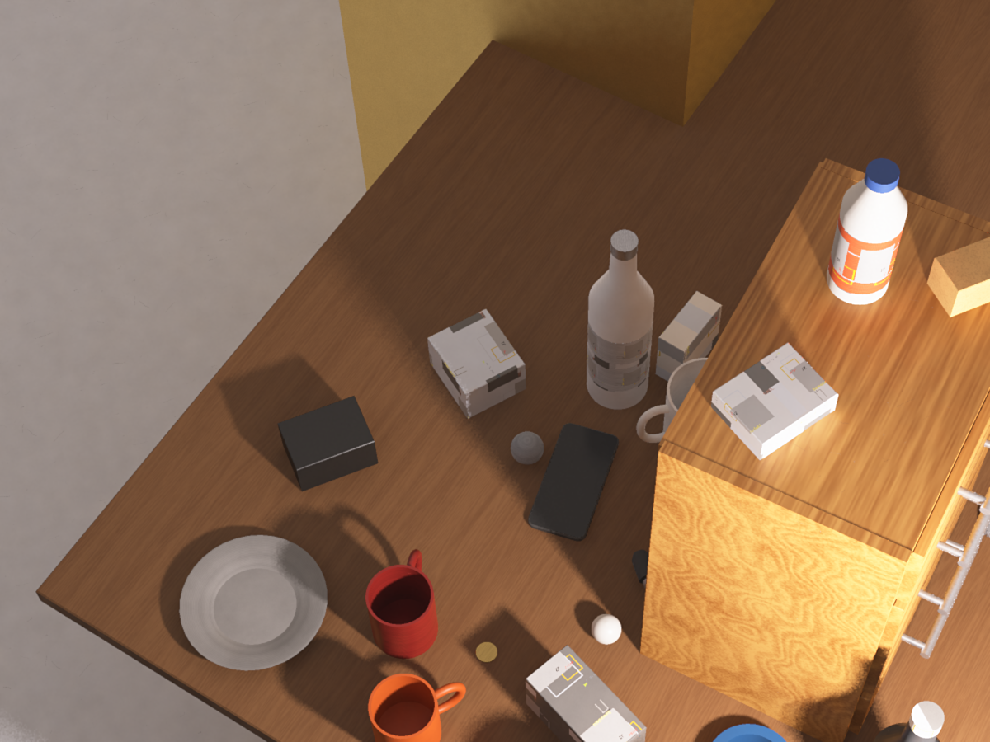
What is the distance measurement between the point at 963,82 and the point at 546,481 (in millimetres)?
846

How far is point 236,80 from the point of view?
3.48m

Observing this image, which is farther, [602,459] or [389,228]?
[389,228]

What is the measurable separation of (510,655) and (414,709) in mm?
126

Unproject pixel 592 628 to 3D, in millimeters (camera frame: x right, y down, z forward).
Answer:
(111, 292, 2100)

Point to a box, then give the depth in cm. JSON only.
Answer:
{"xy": [477, 363], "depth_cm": 225.1}

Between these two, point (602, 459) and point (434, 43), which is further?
point (434, 43)

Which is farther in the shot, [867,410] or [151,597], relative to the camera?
[151,597]

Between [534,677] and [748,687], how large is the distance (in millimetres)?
236

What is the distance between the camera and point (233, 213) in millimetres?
3316

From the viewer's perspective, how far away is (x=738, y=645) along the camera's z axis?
1957 millimetres

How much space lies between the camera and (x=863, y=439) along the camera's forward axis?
5.615 feet

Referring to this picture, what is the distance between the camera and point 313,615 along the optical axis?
2.13 meters

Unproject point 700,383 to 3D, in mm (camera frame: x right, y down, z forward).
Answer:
(194, 12, 1748)

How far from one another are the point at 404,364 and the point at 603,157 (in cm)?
41.4

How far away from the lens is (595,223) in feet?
7.97

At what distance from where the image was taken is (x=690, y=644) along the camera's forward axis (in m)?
2.02

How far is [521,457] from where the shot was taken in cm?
221.5
